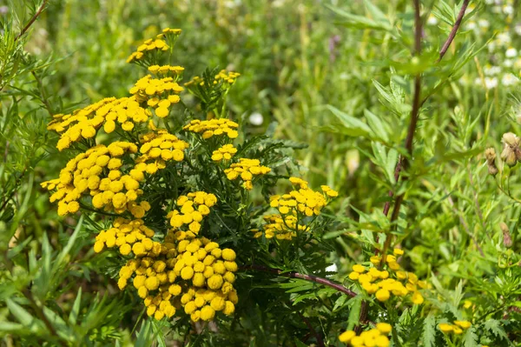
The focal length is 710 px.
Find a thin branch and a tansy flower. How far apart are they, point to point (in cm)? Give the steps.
Thin branch: pixel (302, 276), depth ≈ 50.5 cm
Tansy flower: pixel (213, 128), depth ≈ 52.7 cm
Difference across the image ≈ 12.5 cm
Depth difference = 52.7 - 50.5 = 2.2 cm
Straight-line distance = √(difference across the image² + depth difference²) = √(12.5² + 2.2²) = 12.7 cm
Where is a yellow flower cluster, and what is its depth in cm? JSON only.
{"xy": [183, 276], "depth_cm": 46.3}
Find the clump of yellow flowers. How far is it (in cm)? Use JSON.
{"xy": [167, 190], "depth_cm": 53.3}
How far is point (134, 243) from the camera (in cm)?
47.9
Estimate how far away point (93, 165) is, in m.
0.486
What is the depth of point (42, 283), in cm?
41.4
